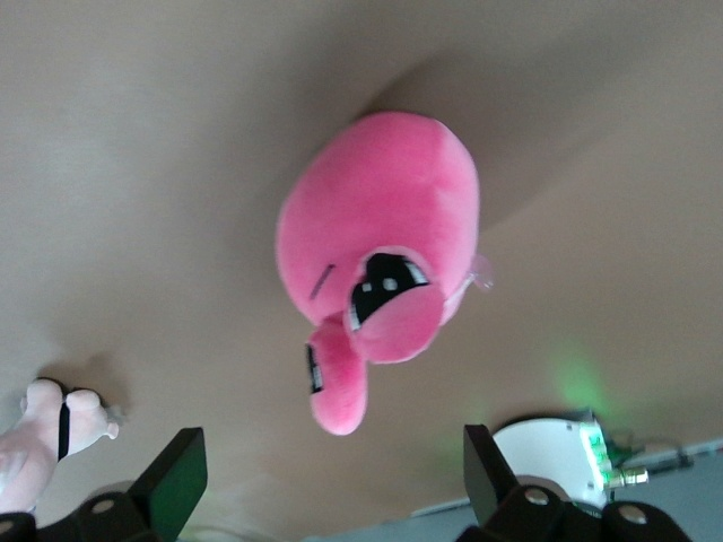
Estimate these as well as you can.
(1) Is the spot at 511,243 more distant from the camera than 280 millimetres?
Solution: Yes.
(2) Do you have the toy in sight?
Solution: Yes.
